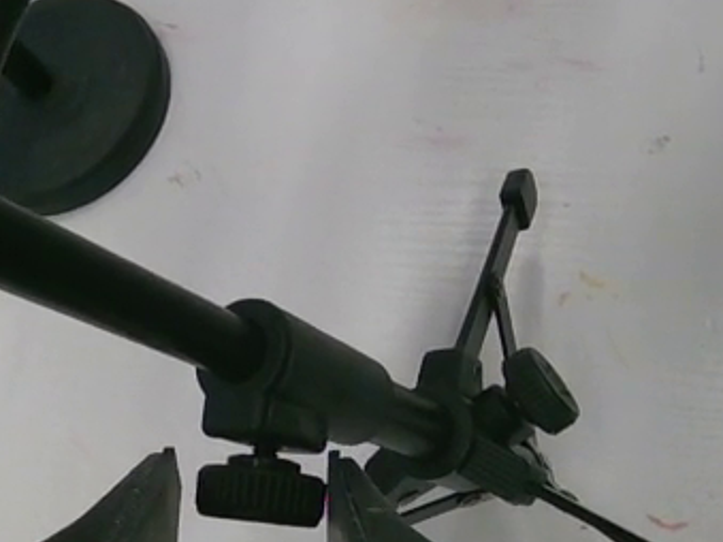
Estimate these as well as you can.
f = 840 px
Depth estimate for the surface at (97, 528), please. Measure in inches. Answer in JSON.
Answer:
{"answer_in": 4.0}
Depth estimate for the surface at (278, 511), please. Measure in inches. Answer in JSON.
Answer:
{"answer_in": 5.2}
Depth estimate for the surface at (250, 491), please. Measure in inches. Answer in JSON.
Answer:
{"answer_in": 5.1}
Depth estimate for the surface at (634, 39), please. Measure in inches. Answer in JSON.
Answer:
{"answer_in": 14.0}
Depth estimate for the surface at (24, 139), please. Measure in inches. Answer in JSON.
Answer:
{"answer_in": 15.0}
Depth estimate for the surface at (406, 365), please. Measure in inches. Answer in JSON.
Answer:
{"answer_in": 12.6}
